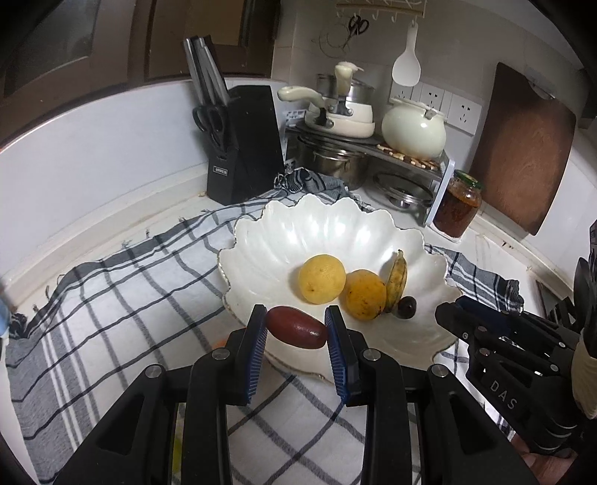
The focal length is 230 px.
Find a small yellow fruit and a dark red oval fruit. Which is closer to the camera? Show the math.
Small yellow fruit: at (322, 275), depth ≈ 24.1 cm
Dark red oval fruit: at (291, 325), depth ≈ 10.6 cm
Comparison: 10.6 < 24.1
Answer: dark red oval fruit
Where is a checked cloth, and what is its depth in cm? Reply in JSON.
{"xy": [144, 305], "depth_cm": 24.3}
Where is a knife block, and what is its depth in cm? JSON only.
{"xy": [249, 167], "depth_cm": 40.7}
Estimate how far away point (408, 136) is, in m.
0.40
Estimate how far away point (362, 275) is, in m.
0.27
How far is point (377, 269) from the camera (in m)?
0.33
